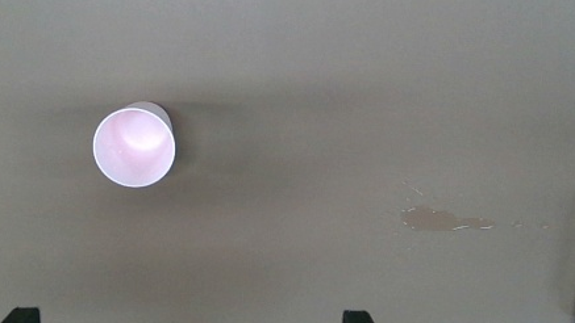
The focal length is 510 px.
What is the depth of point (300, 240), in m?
0.596
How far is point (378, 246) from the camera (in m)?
0.601
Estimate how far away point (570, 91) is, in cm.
56.1
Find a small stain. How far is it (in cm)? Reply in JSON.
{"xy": [423, 218], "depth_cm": 59.4}
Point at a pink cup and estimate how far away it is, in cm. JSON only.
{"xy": [133, 139], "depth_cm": 55.1}
